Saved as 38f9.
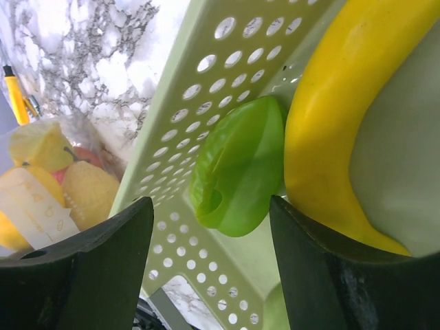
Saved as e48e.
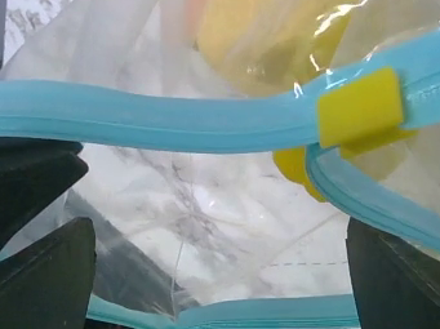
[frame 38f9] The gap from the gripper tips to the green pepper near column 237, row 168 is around 2.4 cm.
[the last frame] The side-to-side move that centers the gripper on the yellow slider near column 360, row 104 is 3.3 cm right.
